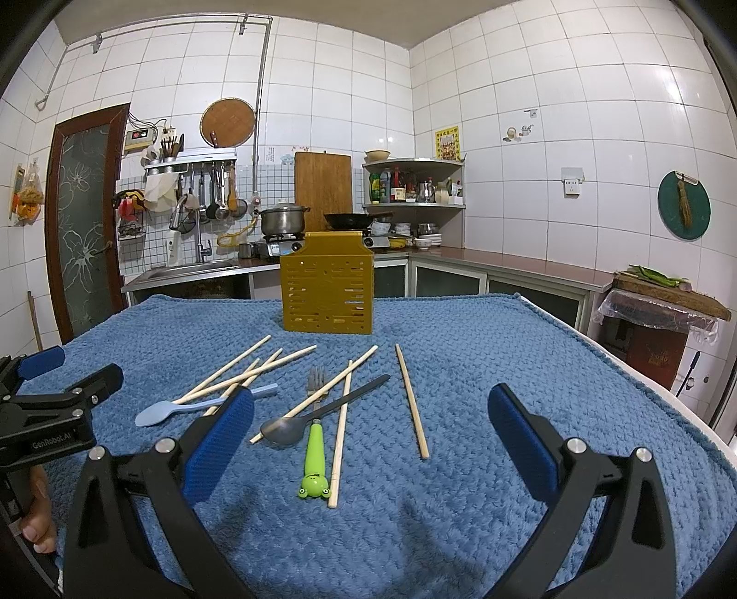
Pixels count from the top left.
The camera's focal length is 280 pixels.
In terms of depth, which comes first from the camera: point (145, 385) or point (436, 476)?
point (436, 476)
What's the distance between point (145, 385) and point (432, 86)? In millimeters, please.
2623 millimetres
How far from the camera would you say point (432, 86) is? In millimeters, please.
1844 millimetres
What distance separates point (242, 110) from the camera? In millimeters, please.
1387 millimetres
Say which is more distant from the camera: point (244, 472) or point (536, 233).
point (536, 233)
